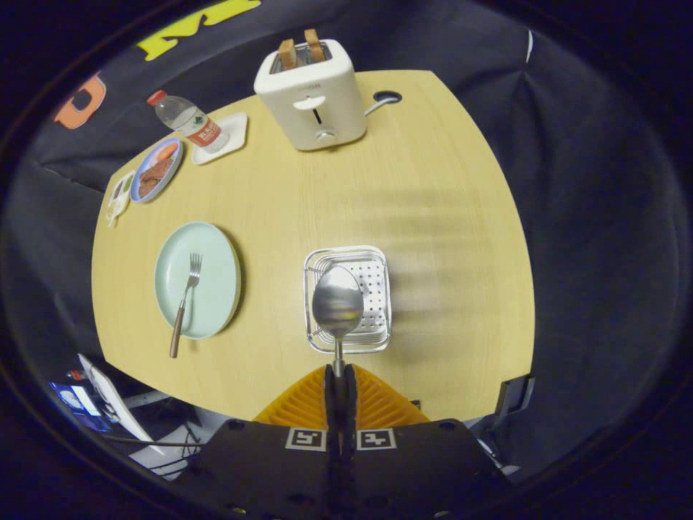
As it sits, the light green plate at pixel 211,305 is 0.016 meters tall.
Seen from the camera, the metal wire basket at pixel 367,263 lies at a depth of 0.297 meters.
